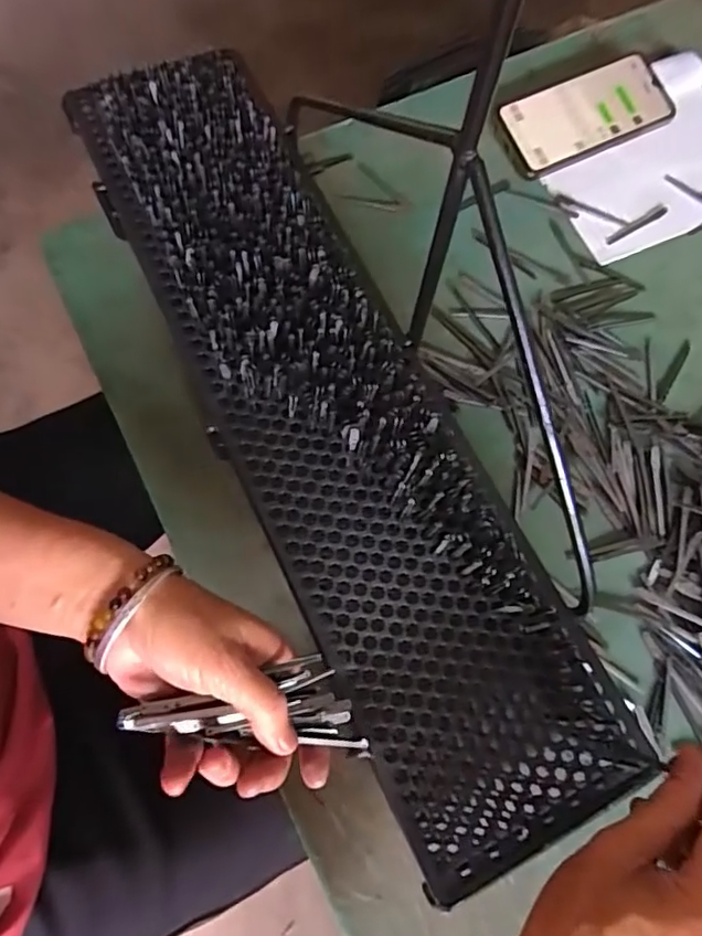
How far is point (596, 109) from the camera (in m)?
0.556
